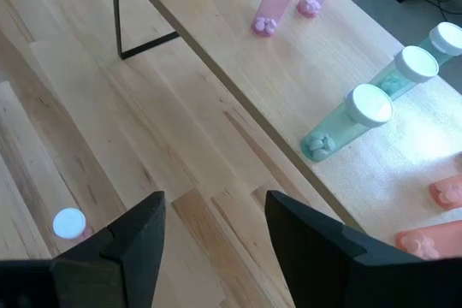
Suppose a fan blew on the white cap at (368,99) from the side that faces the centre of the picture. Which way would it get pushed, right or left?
Right.

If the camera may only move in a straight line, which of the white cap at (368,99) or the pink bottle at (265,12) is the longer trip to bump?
The pink bottle.

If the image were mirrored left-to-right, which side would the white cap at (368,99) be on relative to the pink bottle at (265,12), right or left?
Left.

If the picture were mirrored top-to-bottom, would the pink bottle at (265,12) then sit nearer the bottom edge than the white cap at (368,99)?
Yes.

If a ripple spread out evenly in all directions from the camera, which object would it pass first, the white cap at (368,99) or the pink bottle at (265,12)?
The white cap.

